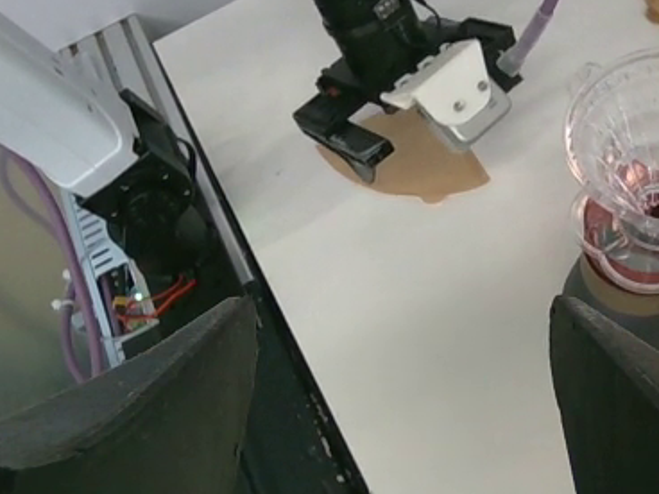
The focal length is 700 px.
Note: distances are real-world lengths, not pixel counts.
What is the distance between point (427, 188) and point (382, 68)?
0.492 feet

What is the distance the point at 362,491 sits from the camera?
0.483 meters

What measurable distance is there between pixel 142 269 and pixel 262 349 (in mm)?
115

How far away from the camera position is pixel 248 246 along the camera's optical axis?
0.601m

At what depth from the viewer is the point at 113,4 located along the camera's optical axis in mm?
759

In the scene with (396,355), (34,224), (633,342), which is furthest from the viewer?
(34,224)

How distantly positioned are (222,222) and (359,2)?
0.839 ft

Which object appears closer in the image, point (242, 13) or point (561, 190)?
point (561, 190)

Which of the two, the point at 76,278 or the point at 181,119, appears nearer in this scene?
the point at 76,278

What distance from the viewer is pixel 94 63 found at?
0.751 metres

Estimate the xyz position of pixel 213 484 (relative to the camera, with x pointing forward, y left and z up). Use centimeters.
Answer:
(12.2, 1.9, -4.0)

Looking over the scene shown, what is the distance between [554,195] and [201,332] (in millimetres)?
465

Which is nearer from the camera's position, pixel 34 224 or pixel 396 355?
pixel 396 355

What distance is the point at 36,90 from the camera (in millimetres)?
413

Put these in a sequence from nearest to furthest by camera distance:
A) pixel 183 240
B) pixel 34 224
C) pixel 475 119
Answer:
pixel 475 119 < pixel 183 240 < pixel 34 224

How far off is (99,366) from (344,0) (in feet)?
1.126

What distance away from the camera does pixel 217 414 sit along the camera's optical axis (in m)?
0.124

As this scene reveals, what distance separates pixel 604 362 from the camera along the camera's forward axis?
10.4 centimetres

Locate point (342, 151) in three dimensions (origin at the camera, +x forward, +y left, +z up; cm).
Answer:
(46.4, -1.0, 6.3)

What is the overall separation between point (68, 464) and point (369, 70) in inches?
15.91

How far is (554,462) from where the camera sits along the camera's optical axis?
45.0cm

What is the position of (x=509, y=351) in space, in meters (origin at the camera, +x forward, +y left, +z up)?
(0.492, -0.129, -0.075)

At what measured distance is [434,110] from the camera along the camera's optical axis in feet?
1.310
